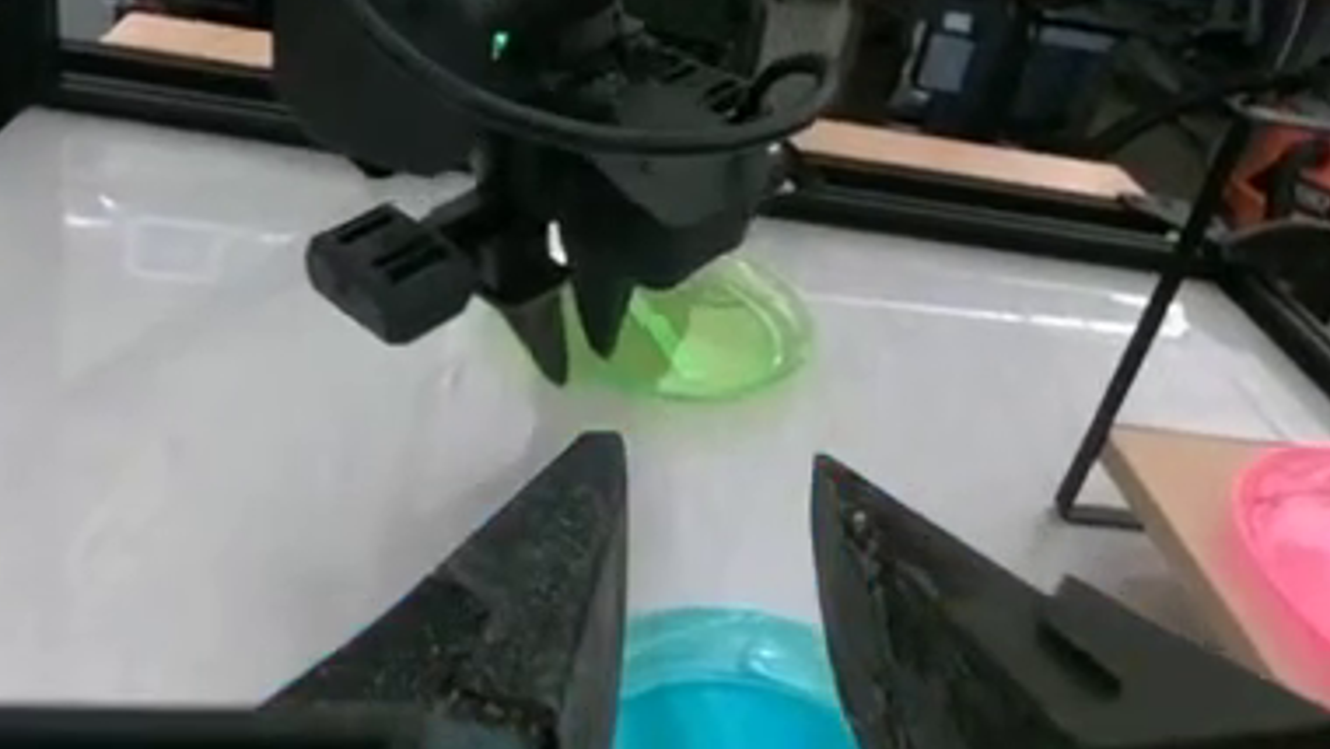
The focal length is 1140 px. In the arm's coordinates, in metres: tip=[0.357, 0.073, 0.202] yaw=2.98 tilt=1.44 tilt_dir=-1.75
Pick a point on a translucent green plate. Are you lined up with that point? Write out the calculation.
Translucent green plate: at (715, 337)
Where the gripper would land if lowered straight down: below the image
Gap right in the image ≈ 0.074 m
Gap up in the image ≈ 0.367 m
Image right, in the arm's axes = (cos(yaw), sin(yaw)) = (cos(2.98), sin(2.98)) = (-0.987, 0.161)
Image up, in the arm's axes = (-sin(yaw), cos(yaw)) = (-0.161, -0.987)
Move = gap right · image right + gap up · image up = 0.074 · (-0.987, 0.161) + 0.367 · (-0.161, -0.987) = (-0.132, -0.350) m
Goal = tip + move = (0.357, 0.073) + (-0.132, -0.350) = (0.225, -0.277) m
Distance to move = √((-0.132)² + (-0.350)²) = 0.374 m
Lined up (within 0.02 m)? 0.374 ≥ 0.02, so no
